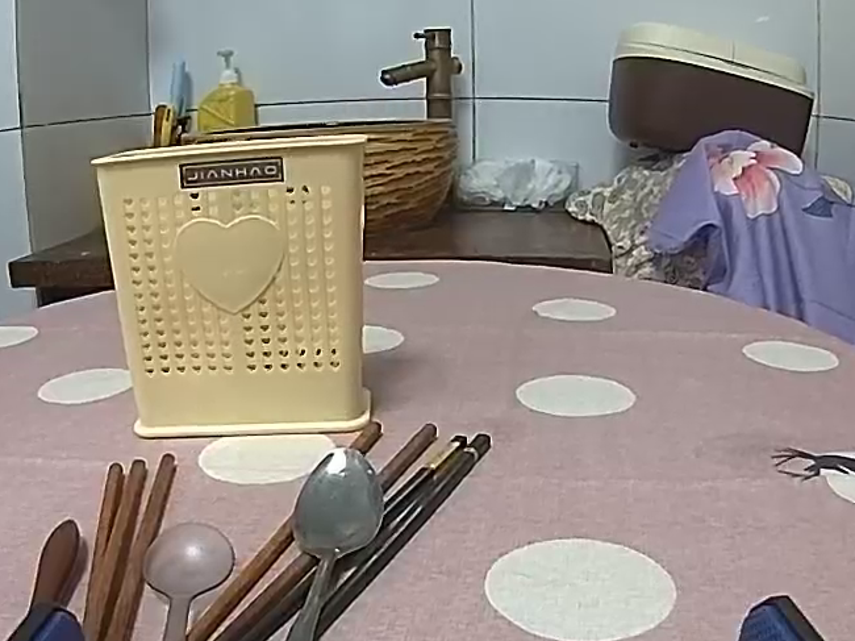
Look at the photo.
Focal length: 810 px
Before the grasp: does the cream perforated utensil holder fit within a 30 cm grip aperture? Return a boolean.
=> true
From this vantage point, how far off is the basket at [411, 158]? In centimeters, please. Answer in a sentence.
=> The camera is 99.2 cm from the basket at [411, 158].
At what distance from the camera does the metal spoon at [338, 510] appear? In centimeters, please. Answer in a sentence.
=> The camera is 31.0 cm from the metal spoon at [338, 510].
